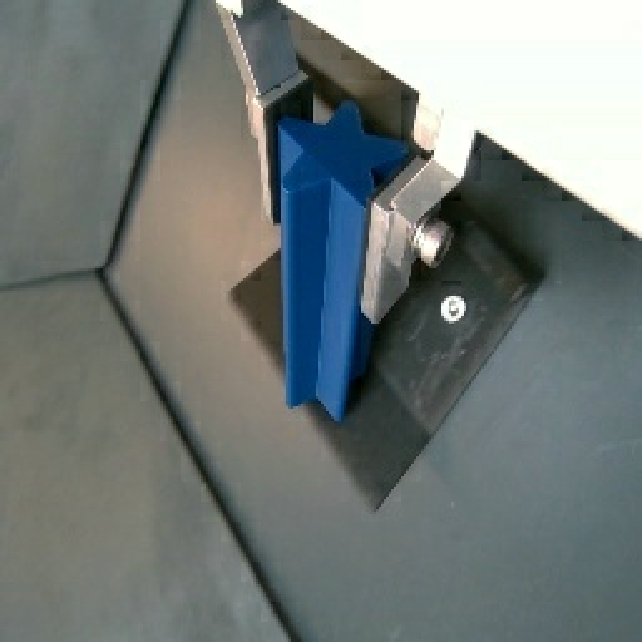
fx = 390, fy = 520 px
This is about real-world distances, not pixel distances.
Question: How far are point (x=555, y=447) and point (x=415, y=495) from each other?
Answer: 2.8 inches.

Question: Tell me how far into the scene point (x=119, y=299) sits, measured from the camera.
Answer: 14.1 inches.

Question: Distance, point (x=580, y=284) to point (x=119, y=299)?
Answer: 13.8 inches.

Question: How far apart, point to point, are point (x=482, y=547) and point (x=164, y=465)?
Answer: 8.9 inches.

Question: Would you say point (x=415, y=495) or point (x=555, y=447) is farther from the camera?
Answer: Point (x=415, y=495).

